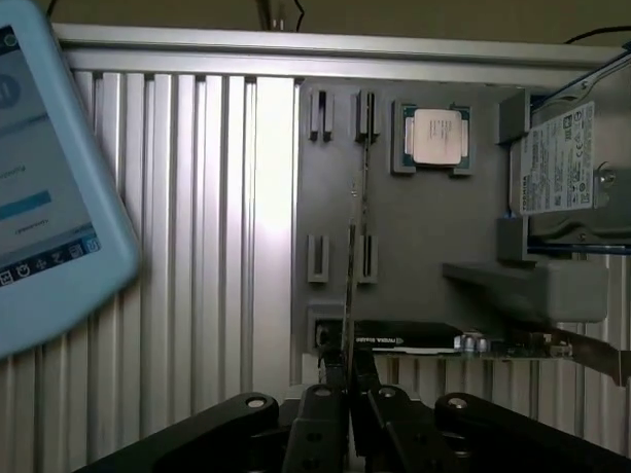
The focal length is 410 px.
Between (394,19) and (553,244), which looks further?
(394,19)

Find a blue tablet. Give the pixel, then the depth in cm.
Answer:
[35, 185], 27.6 cm

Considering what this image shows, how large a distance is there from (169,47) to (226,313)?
217 mm

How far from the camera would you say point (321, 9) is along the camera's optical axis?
1198 millimetres

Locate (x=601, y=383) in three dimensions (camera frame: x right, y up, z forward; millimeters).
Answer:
(241, -123, 338)

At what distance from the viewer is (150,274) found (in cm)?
31.4

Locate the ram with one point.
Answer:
[353, 296]

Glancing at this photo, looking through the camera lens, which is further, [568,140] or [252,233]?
[252,233]

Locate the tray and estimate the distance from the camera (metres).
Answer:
(427,226), 0.323 metres

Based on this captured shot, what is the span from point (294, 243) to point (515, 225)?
0.547 feet

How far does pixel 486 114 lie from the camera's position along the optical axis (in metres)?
0.327

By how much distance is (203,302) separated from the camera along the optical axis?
31.7cm

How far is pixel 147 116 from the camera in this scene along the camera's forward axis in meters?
0.319

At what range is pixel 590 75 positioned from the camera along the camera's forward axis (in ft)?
0.782

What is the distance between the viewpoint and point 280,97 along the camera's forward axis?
324 mm

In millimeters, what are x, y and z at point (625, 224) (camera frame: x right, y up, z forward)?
(159, 6, 208)

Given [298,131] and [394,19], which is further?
[394,19]

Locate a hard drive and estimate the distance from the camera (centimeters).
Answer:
[570,164], 24.9 centimeters

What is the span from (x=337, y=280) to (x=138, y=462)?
248 mm

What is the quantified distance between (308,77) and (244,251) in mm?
149

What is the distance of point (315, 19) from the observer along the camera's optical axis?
1195 mm
